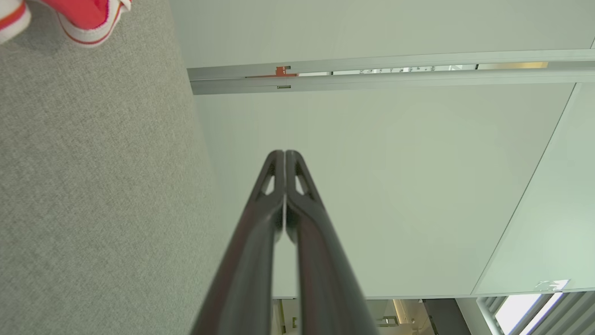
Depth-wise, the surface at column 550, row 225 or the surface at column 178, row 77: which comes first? That would be the surface at column 178, row 77.
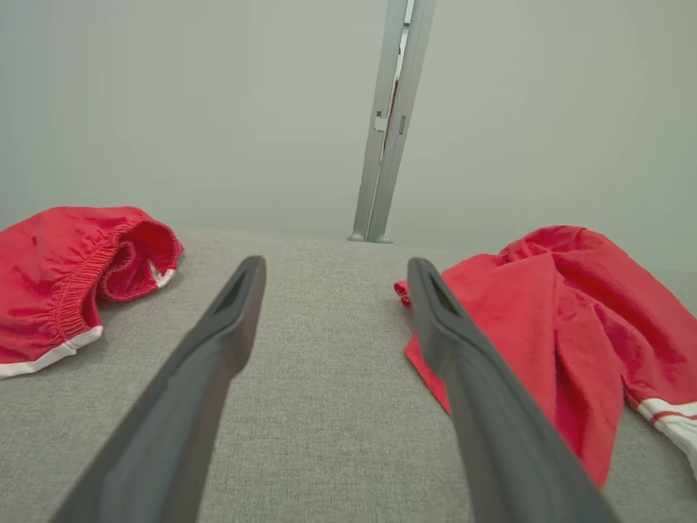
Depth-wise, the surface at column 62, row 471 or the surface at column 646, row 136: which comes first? That would be the surface at column 62, row 471.
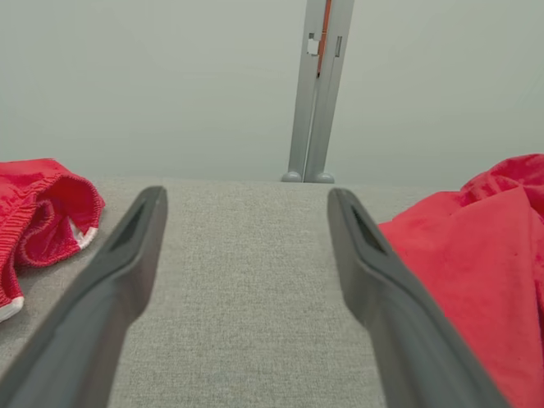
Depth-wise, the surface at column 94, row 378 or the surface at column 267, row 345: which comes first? That would be the surface at column 94, row 378.
